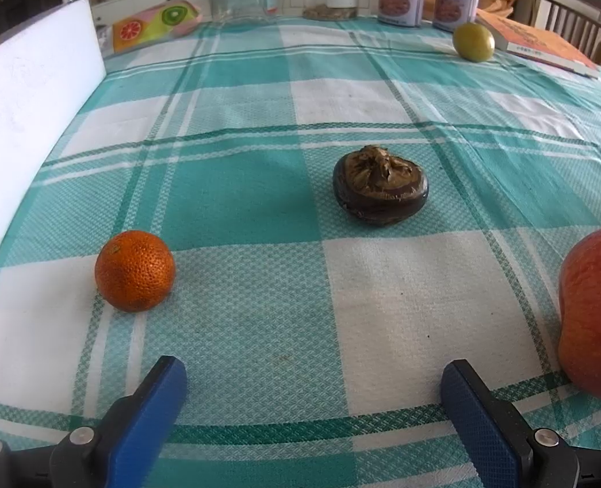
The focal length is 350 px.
Pixel <495, 33> is at a depth of 39 cm.
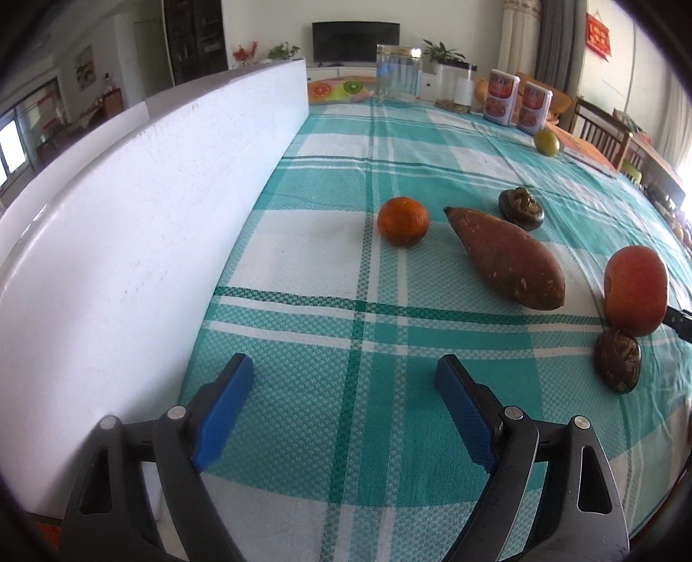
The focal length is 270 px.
Pixel <393, 282> is at a depth of 15 cm.
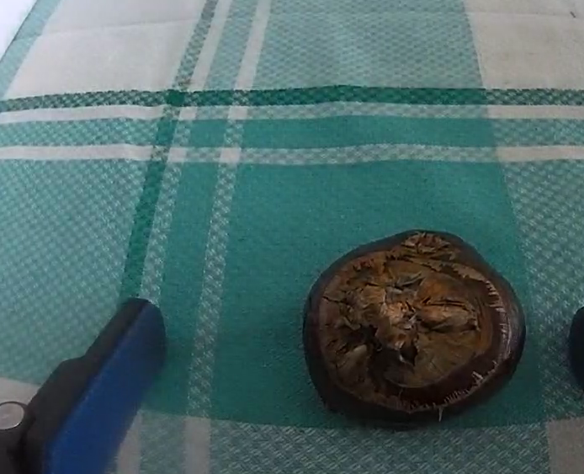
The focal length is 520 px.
Pixel <384, 271> is at a depth of 11 cm.
